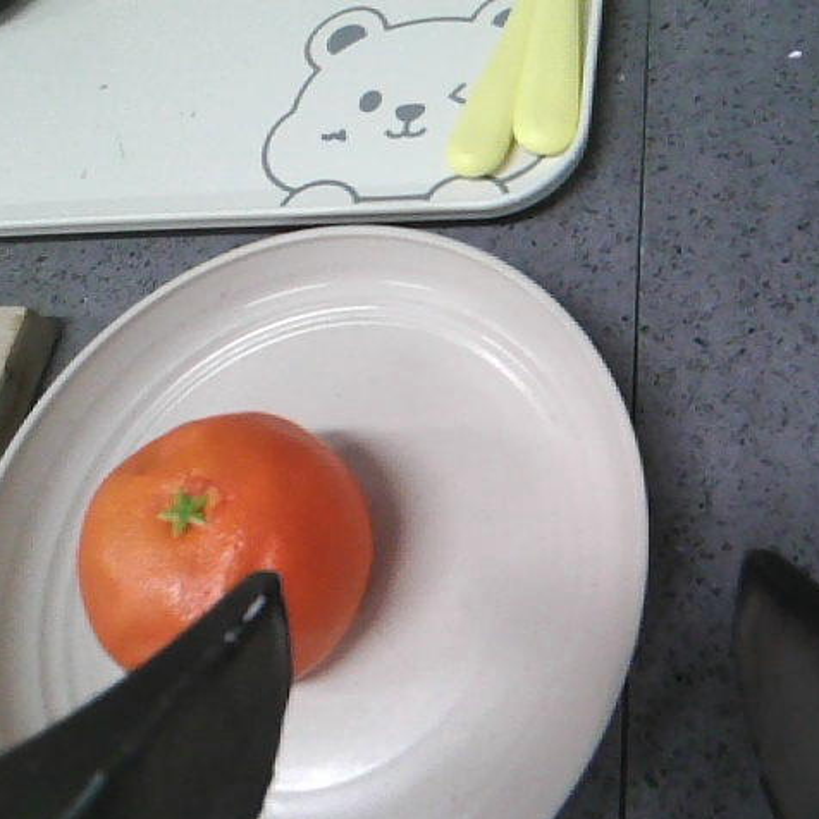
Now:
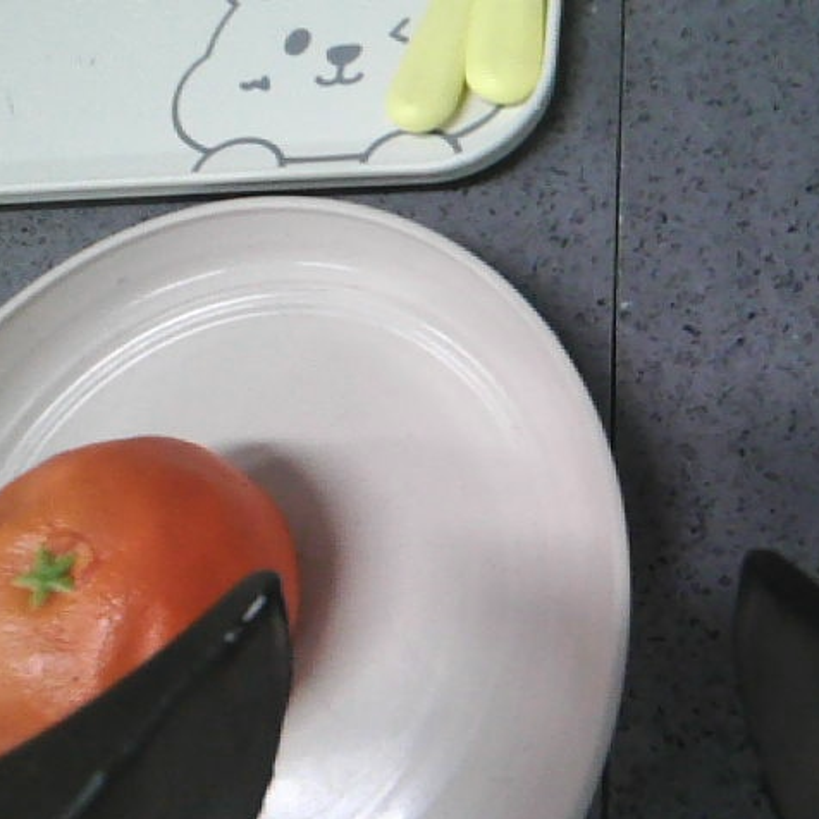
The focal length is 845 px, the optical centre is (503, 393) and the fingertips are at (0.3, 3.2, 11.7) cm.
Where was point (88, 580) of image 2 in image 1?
[217, 516]
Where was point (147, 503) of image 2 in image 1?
[263, 459]
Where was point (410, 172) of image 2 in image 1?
[464, 210]
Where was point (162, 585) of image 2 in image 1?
[275, 523]
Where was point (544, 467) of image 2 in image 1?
[577, 450]
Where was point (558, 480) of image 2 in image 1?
[589, 458]
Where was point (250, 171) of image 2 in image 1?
[329, 207]
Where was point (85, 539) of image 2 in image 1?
[215, 484]
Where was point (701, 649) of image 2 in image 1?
[706, 603]
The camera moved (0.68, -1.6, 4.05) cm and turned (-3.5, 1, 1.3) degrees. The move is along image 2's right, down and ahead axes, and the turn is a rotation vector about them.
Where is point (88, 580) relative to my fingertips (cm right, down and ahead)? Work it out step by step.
Match in image 1: (217, 516)
Lens distortion: small
Without the rotation = (217, 516) rotated by (3.5, -1, -1.3) degrees = (205, 471)
Shift in x = 205 − 88 = 117 px
Pixels from centre = 205 − 503 = -298 px
Depth = (focal length × move right − pixels from centre × move ahead) / shift = (845 × 0.68 − (-298) × 4.05) / 117 = (574.6 − (-1206.9)) / 117 = 1781.5 / 117 = 15.2 cm
Right of the camera = (x − centre x) × depth / focal length = (88 − 503) × 15.2 / 845 = -7.5 cm
Down from the camera = (y − centre y) × depth / focal length = (580 − 393) × 15.2 / 845 = 3.4 cm
Offset = (right, down, depth) − fingertips = (-7.5, 3.4, 15.2) − (0.3, 3.2, 11.7) = (-7.8, 0.2, 3.5) cm
Would the fingertips close on that exact spot? no
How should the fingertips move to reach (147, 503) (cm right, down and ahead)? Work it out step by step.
Match in image 1: (263, 459)
Lens distortion: small
Without the rotation = (263, 459) rotated by (3.5, -1, -1.3) degrees = (249, 413)
Shift in x = 249 − 147 = 102 px
Pixels from centre = 249 − 503 = -254 px
Depth = (focal length × move right − pixels from centre × move ahead) / shift = (845 × 0.68 − (-254) × 4.05) / 102 = (574.6 − (-1028.7)) / 102 = 1603.3 / 102 = 15.7 cm
Right of the camera = (x − centre x) × depth / focal length = (147 − 503) × 15.7 / 845 = -6.6 cm
Down from the camera = (y − centre y) × depth / focal length = (503 − 393) × 15.7 / 845 = 2.0 cm
Offset = (right, down, depth) − fingertips = (-6.6, 2.0, 15.7) − (0.3, 3.2, 11.7) = (-6.9, -1.2, 4.0) cm
Would the fingertips close on that exact spot? no
